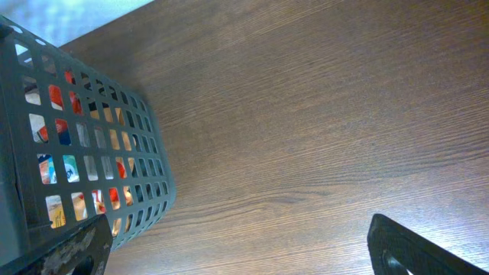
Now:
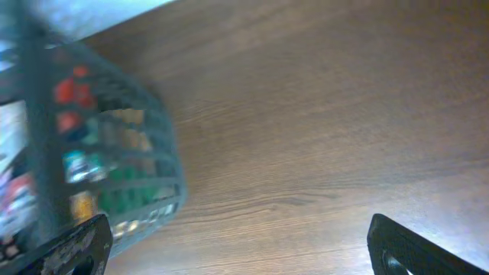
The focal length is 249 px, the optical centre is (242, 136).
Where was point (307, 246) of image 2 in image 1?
[299, 244]
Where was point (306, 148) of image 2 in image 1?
[296, 145]
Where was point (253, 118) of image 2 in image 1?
[241, 116]
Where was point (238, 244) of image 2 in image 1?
[231, 245]
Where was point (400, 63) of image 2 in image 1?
[388, 54]
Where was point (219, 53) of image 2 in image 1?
[205, 52]
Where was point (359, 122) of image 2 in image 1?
[348, 117]
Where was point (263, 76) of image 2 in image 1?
[250, 73]
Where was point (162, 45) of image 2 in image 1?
[147, 46]
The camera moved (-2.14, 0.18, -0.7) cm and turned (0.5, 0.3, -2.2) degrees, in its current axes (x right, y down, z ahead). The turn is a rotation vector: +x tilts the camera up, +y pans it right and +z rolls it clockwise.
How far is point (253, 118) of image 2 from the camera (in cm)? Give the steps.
Same point in image 1: (241, 116)
Lens distortion: small
With the camera's turn undone = (241, 116) rotated by (-0.5, -0.3, 2.2) degrees = (240, 118)
Shift in x = 240 - 253 = -13 px
Pixels from centre = 240 - 242 = -2 px
Depth = (focal length · move right - pixels from centre · move ahead) / shift = (249 · (-2.14) - (-2) · (-0.7)) / (-13) = (-532.86 - 1.4) / (-13) = -534.26 / (-13) = 41.1 cm
